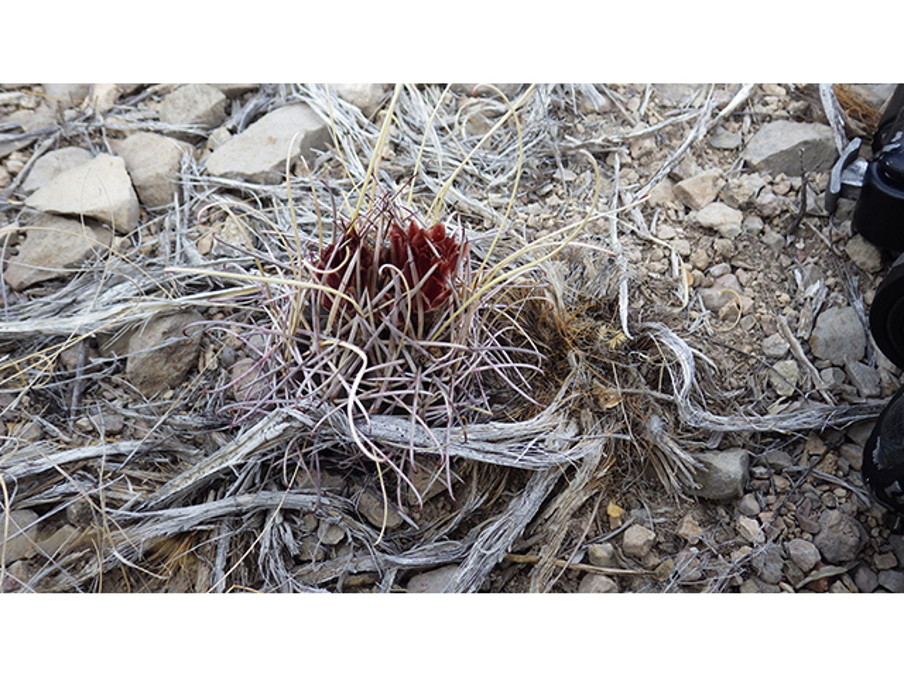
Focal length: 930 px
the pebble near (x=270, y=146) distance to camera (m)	0.536
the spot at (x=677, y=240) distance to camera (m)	0.501
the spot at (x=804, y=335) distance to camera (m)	0.470
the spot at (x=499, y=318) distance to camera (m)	0.461
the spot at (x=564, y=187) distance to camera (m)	0.527
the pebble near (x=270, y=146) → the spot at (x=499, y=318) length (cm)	17.9
